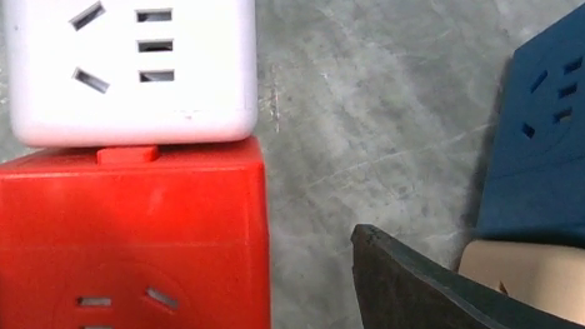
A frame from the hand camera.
When the white power strip is moved to the red plug, is the motion up or down in the image? Down
Along the gripper's pointing axis, does a displacement of 0.32 inches leave the fingertips short of the plane level with the white power strip? Return a boolean. True
Tell me: right or left, which direction moves the gripper away from the white power strip? Right
Does the claw lie to the right of the red plug here? Return a boolean. True
